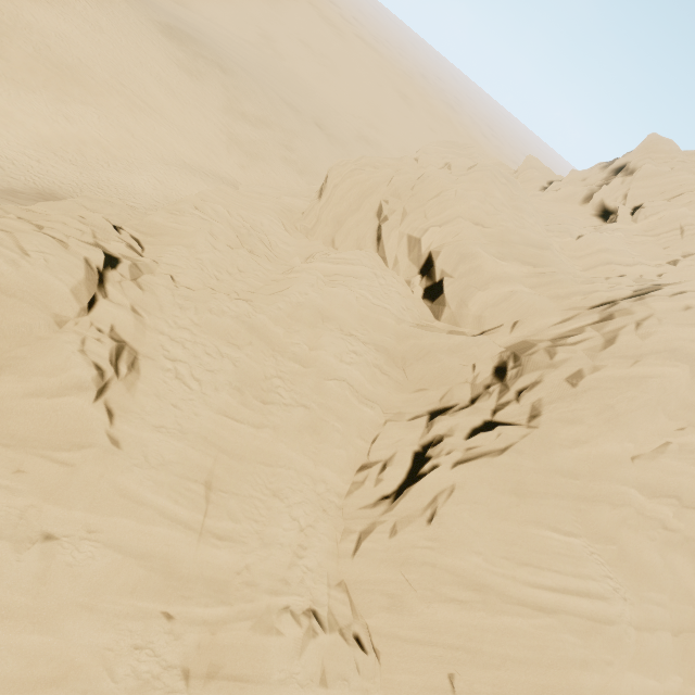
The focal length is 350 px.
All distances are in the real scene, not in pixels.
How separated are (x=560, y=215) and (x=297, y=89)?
7311 centimetres

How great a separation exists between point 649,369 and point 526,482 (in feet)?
18.2

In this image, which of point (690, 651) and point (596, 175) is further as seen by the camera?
point (596, 175)

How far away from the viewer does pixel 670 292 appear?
13273 millimetres

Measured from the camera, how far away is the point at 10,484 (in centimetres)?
888

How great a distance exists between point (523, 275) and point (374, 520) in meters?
12.5

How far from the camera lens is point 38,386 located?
8977 mm

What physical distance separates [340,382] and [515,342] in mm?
8008

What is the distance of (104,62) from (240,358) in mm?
39863

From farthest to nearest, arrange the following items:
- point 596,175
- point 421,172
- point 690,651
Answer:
point 596,175 → point 421,172 → point 690,651

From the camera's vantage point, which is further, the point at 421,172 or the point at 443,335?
the point at 421,172

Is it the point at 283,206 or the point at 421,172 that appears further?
the point at 283,206

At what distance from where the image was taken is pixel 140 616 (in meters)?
8.92

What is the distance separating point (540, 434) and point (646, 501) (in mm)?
4140

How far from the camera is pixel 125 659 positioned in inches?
334

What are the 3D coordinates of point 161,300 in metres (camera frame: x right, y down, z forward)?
(-6.78, -1.72, 12.66)

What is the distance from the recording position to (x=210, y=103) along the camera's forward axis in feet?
137

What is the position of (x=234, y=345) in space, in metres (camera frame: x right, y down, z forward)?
(-4.34, -0.06, 13.30)

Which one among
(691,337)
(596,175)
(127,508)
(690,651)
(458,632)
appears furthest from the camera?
(596,175)

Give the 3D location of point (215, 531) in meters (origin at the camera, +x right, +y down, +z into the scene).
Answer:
(-4.02, 5.61, 10.59)

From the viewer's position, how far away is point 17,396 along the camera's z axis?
915cm

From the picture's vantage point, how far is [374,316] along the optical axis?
56.3 feet

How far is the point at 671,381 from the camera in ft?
38.0
